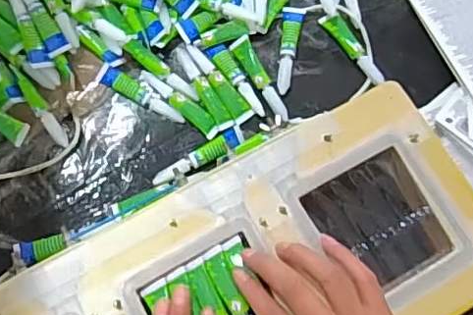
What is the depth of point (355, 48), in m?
0.489
